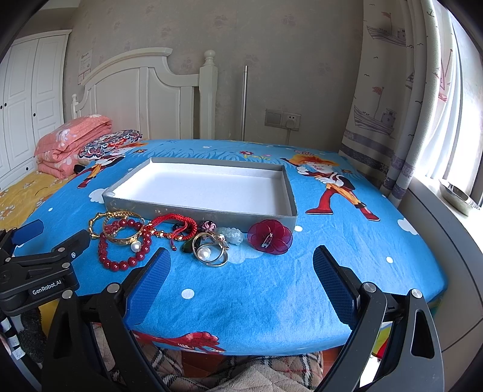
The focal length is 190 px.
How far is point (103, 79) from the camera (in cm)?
85.4
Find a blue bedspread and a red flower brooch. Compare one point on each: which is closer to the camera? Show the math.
Blue bedspread: pixel (264, 304), depth ≈ 15.1 cm
Red flower brooch: pixel (269, 236), depth ≈ 19.3 cm
Depths: 15.1 < 19.3
Answer: blue bedspread
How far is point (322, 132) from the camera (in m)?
0.816
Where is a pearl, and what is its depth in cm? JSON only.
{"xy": [136, 245], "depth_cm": 18.6}
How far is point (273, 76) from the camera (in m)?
0.740
